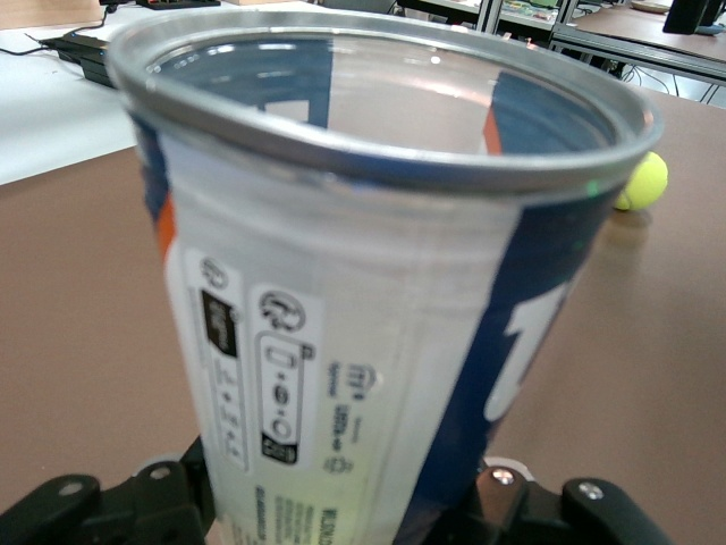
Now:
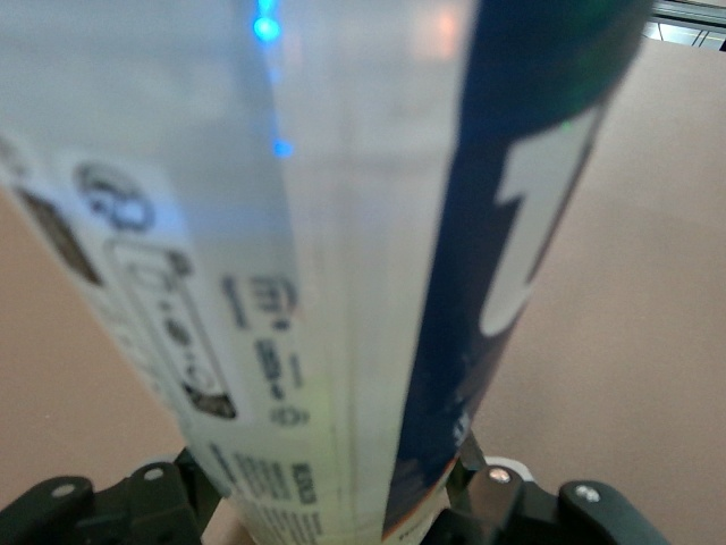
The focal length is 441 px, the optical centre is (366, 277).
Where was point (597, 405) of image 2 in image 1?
hidden
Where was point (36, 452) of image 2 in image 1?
hidden
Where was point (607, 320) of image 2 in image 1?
[605, 397]
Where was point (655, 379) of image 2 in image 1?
[650, 466]
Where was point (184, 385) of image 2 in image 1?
moved
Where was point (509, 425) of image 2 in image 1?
hidden
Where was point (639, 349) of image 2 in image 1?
[636, 430]
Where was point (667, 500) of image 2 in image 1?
out of view
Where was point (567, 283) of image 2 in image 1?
[568, 353]
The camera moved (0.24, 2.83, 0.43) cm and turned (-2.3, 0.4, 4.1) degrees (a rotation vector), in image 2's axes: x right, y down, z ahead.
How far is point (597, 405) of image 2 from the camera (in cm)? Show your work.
Match in image 1: hidden, so can't triangulate
Depth by eye ≈ 24.1 cm
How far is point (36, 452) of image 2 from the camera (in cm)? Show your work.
Match in image 1: hidden, so can't triangulate
Depth by eye ≈ 20.1 cm
